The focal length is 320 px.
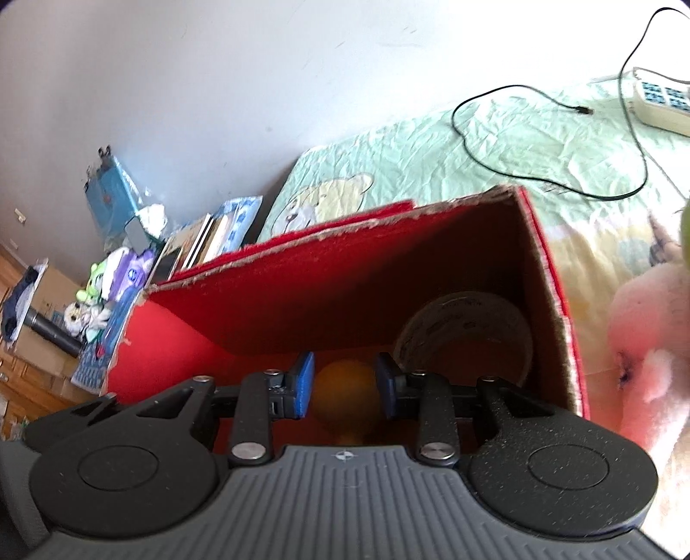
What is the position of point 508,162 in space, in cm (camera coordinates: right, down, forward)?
(18.6, -13.3, 31.8)

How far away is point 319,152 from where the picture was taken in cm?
54.6

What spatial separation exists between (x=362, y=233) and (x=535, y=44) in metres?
0.462

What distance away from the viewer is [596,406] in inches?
5.89

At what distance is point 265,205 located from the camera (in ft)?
2.232

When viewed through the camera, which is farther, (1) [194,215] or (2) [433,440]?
(1) [194,215]

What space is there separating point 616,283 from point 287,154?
22.47 inches

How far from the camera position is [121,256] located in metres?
0.632

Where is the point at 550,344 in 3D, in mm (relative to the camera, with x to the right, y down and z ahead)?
(75, 24, 100)

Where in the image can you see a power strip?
[660, 99]

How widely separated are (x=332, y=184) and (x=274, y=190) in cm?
25.6

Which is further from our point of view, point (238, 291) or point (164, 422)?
point (238, 291)

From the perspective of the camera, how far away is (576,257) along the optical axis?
0.217m

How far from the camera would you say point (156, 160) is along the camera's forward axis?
626mm

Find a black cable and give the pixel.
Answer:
(584, 110)

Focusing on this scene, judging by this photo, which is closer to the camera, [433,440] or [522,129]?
[433,440]

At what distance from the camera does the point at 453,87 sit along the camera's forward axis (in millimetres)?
425

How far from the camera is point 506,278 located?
172mm

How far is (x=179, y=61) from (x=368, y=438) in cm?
64.3
